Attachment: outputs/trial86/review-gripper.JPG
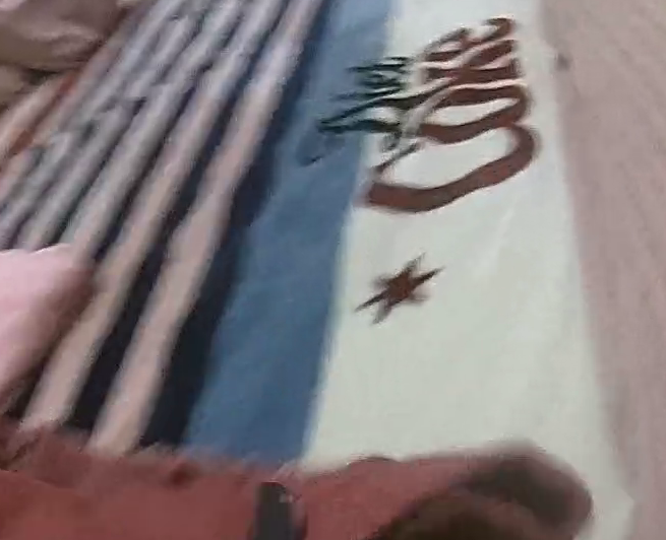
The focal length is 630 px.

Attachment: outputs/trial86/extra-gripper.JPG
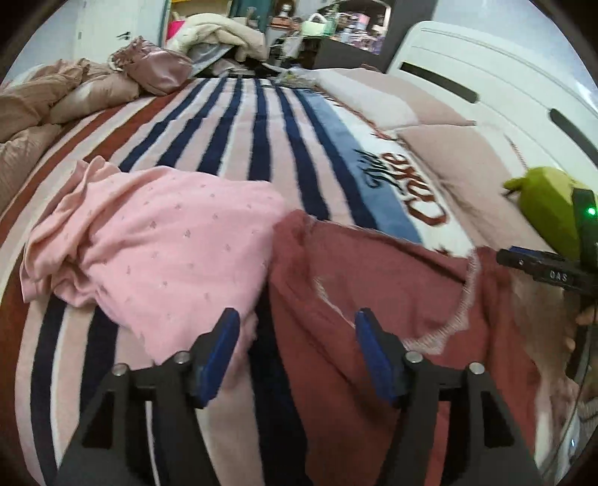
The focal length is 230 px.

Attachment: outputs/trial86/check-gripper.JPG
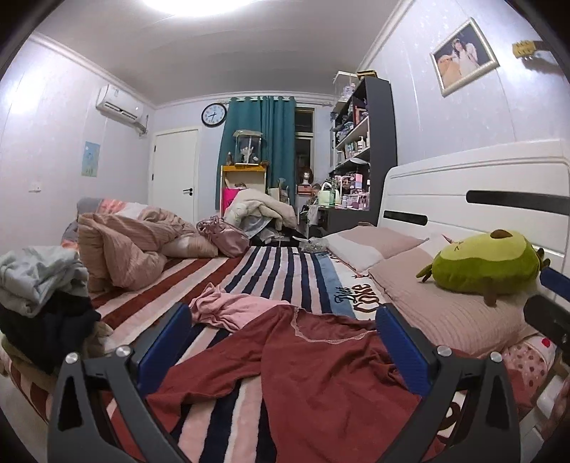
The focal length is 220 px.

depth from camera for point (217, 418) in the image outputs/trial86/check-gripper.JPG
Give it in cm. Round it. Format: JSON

{"answer_cm": 23}

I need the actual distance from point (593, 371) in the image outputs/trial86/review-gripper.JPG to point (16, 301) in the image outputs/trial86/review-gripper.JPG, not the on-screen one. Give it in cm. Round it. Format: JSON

{"answer_cm": 35}

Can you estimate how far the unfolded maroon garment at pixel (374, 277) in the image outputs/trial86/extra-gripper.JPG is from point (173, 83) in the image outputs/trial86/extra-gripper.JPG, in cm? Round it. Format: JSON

{"answer_cm": 79}

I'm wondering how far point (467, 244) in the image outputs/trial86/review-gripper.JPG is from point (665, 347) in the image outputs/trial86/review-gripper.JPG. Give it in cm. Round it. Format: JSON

{"answer_cm": 15}

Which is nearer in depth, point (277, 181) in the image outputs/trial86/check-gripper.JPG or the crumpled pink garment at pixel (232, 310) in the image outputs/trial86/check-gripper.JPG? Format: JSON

{"answer": "crumpled pink garment at pixel (232, 310) in the image outputs/trial86/check-gripper.JPG"}

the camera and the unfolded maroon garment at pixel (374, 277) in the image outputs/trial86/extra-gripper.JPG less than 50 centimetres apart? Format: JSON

{"answer": true}

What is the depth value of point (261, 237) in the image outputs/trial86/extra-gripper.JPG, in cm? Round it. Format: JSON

{"answer_cm": 19}

